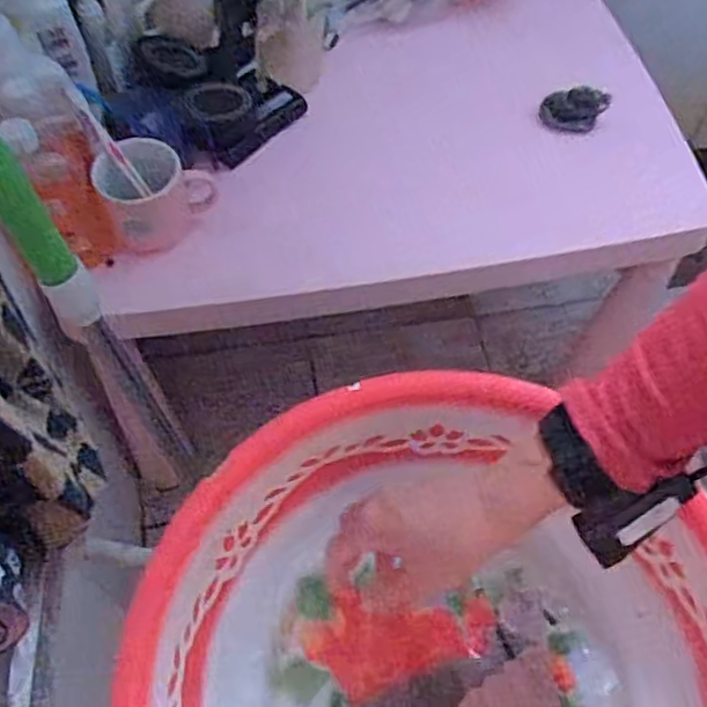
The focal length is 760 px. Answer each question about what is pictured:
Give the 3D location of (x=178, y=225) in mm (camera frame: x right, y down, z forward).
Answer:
(-191, -140, 831)

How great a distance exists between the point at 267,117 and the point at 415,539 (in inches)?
24.61

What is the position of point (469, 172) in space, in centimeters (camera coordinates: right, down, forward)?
(17.8, -27.9, 118.2)

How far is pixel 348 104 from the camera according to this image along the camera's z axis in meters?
1.032

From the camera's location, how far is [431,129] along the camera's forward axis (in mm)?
1120

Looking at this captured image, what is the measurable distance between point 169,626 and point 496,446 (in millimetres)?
260

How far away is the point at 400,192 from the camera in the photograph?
1136mm

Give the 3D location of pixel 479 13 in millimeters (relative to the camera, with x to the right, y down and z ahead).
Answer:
(173, -468, 1054)

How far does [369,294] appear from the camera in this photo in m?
0.838

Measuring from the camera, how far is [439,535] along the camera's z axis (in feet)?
1.506

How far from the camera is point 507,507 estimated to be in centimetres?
43.2

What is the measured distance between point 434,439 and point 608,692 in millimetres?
210

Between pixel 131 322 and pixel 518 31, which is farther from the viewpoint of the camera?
pixel 518 31

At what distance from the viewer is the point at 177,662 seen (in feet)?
1.630

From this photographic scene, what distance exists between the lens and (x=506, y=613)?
56.2cm

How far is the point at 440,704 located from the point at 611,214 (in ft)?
3.161

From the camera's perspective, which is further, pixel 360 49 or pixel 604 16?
pixel 604 16

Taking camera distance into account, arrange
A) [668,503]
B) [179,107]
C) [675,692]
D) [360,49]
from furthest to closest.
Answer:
[360,49], [179,107], [675,692], [668,503]

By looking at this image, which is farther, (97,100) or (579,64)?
(579,64)

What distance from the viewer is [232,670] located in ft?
1.805

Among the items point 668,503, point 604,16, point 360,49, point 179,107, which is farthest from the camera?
point 604,16

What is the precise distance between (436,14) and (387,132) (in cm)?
16.6

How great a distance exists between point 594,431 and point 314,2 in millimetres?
739
